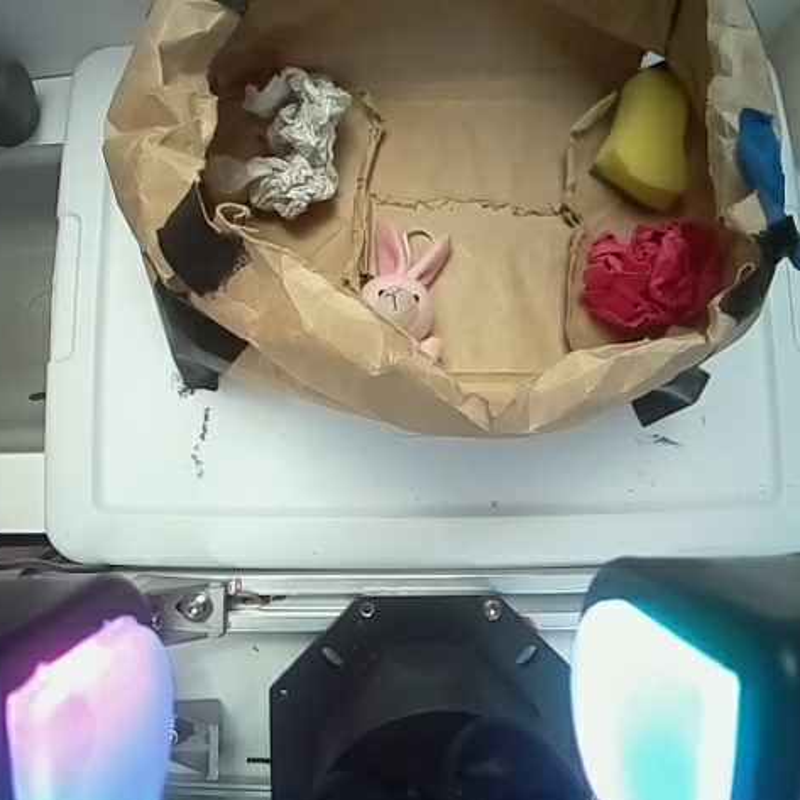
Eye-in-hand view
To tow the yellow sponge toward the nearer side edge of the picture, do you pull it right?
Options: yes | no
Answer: yes
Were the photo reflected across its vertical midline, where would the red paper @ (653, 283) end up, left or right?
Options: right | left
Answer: left
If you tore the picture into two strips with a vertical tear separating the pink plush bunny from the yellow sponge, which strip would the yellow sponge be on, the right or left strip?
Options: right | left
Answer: right
